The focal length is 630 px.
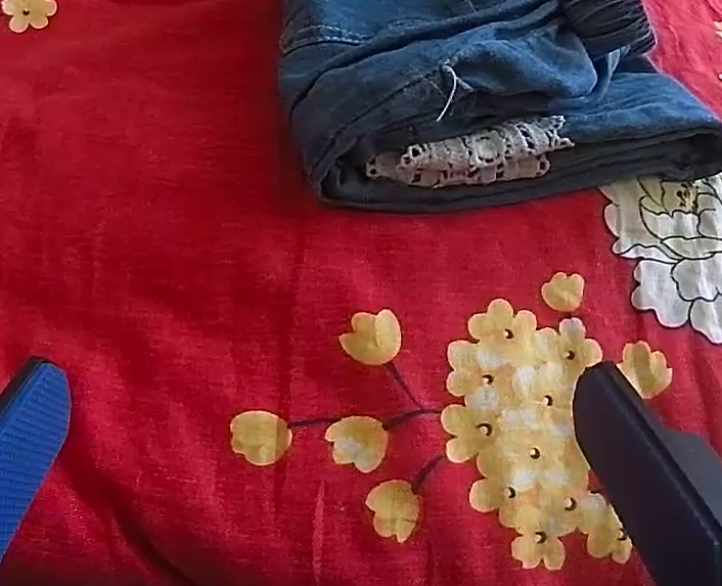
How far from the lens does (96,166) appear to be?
0.211 meters

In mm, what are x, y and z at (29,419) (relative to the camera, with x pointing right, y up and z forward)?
(-55, -23, 94)

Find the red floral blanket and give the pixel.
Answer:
(164,236)

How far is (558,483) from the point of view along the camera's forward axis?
181 mm

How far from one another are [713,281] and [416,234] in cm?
12.2

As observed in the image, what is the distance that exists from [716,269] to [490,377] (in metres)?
0.111

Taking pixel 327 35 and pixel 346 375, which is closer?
pixel 346 375

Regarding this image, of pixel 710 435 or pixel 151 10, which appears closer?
pixel 710 435

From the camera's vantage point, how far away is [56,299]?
183 mm

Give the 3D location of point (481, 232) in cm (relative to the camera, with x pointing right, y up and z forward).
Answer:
(4.2, 2.0, 21.7)

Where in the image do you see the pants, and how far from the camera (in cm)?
[470,53], 18.6 cm

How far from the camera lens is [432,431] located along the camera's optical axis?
0.595 feet

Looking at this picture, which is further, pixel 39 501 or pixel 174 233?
pixel 174 233

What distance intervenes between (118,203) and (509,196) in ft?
0.456

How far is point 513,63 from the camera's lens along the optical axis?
190mm

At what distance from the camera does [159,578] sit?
15.6cm

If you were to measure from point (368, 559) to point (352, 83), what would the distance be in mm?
142

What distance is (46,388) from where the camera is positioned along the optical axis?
10.1cm

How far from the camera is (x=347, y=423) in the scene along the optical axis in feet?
0.585
